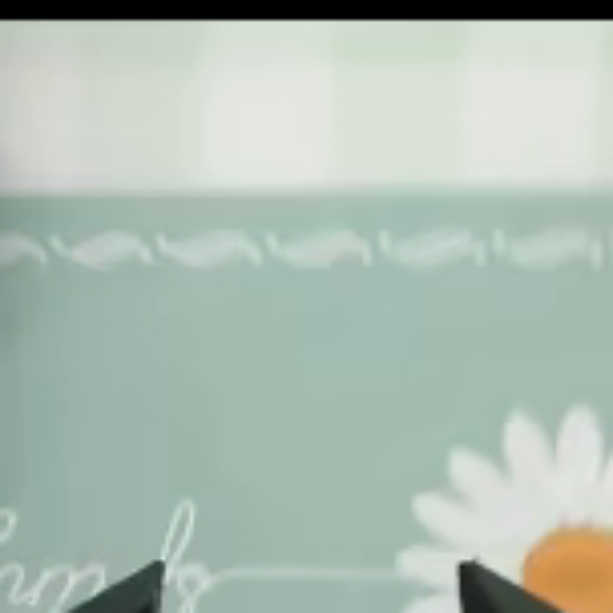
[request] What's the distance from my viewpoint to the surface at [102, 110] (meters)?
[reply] 0.300 m.
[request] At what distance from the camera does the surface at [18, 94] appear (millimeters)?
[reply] 302 mm.
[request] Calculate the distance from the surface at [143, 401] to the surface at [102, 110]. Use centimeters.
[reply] 9.4 cm.
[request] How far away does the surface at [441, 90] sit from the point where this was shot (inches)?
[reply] 11.4 in.
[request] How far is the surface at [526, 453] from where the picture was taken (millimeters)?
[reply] 296 mm.
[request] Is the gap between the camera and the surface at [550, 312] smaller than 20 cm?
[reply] No.
